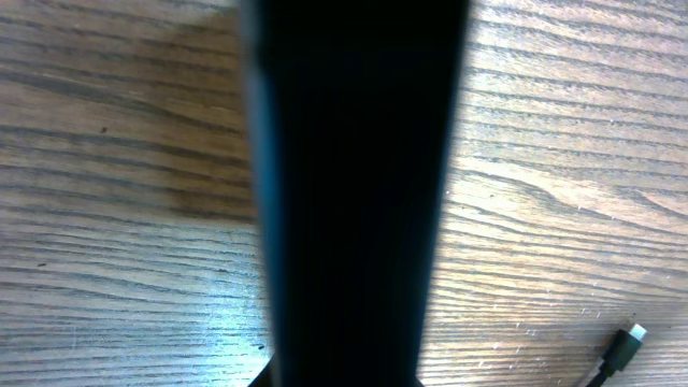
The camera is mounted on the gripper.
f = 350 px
1. Would moving the gripper 3 inches in its pointing direction leave it still before the phone at (355, 194)? Format: JSON
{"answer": false}
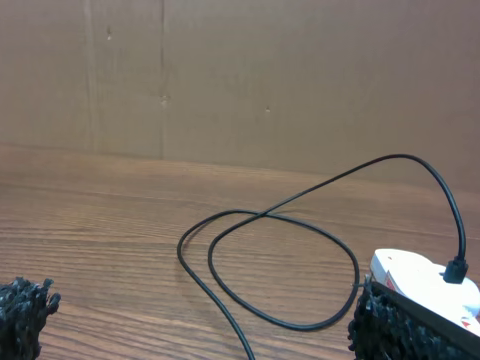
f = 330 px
2. Would moving the gripper 20 inches in its pointing direction leave it still before the charger? Format: JSON
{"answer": false}
